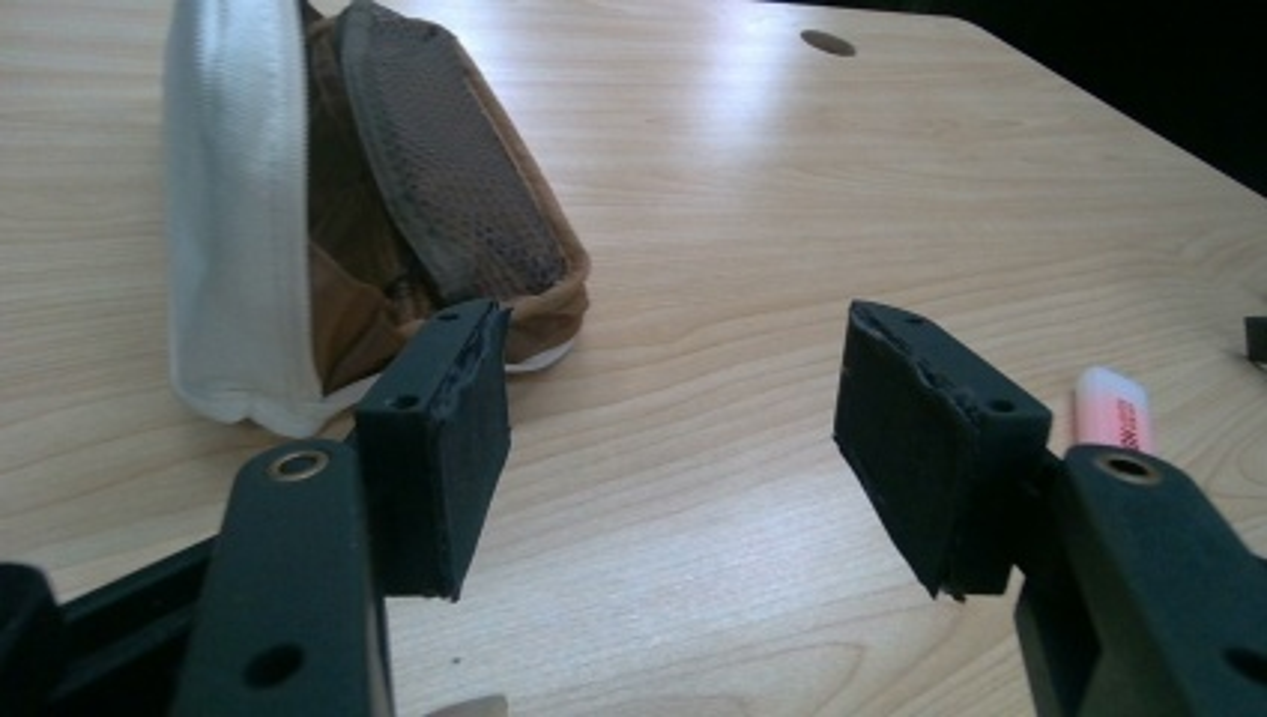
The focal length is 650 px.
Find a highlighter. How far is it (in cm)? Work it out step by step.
Location: (1110, 398)
Opposite edges: (1077, 410), (1148, 410)
Apparent size = 1148 - 1077 = 71 px
Real size ≈ 2.7 cm
Distance from the camera = focal length × real size / apparent size = 650 × 2.7 / 71 = 24.7 cm
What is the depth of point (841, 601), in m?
0.19
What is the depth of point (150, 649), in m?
0.06
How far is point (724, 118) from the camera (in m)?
0.40
